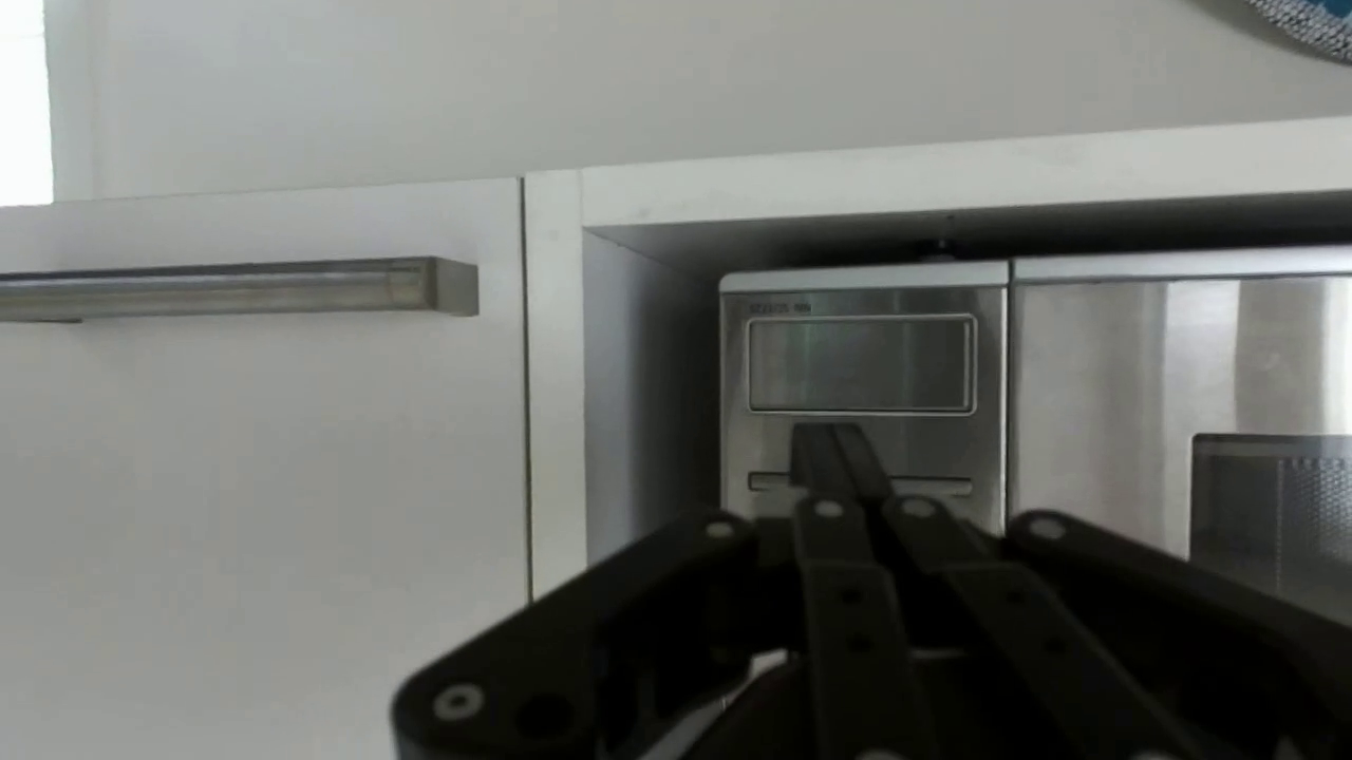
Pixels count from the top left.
How long is the large rectangular button near (x=861, y=366), measured along its longest visible side, in centimetres? Roughly is fine.
Answer:
7
I'm curious how wide the large rectangular button near (x=861, y=366) is. Answer in centimetres. Roughly is fine.
Answer:
3
what depth is the large rectangular button near (x=861, y=366) at
Answer in centimetres. Roughly is fine.
Answer:
24
